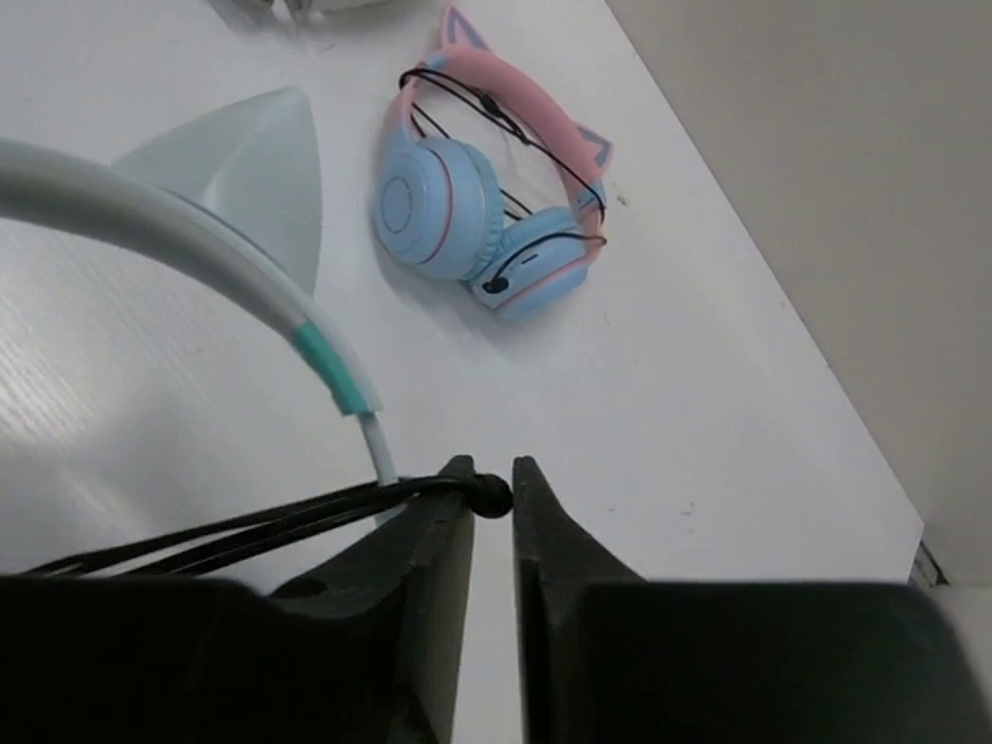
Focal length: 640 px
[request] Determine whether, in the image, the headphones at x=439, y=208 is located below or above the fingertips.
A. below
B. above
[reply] B.
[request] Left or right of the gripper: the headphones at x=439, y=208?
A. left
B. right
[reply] A.
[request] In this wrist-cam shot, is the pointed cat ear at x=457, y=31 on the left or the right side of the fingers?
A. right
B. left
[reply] B.
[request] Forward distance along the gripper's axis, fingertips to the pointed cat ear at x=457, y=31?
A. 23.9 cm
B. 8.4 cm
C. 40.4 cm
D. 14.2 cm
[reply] C.
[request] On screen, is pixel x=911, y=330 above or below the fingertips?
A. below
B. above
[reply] B.
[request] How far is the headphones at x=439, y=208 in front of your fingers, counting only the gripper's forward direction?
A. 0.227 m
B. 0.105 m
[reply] A.
